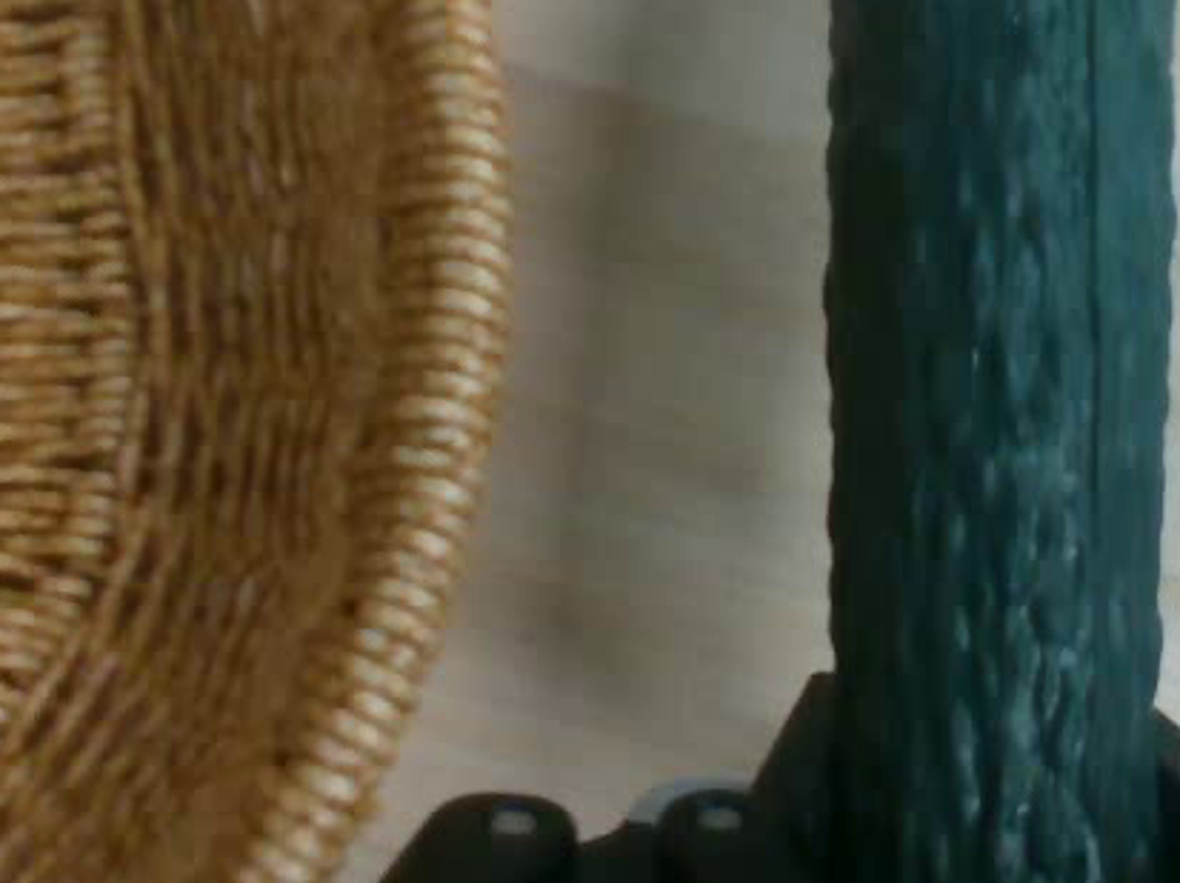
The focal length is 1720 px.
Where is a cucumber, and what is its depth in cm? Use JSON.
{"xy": [1004, 332], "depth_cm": 14.4}
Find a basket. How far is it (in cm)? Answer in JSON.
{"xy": [107, 504], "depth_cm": 22.3}
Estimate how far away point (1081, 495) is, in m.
0.145
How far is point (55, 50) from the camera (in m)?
0.232
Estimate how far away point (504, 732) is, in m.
0.232
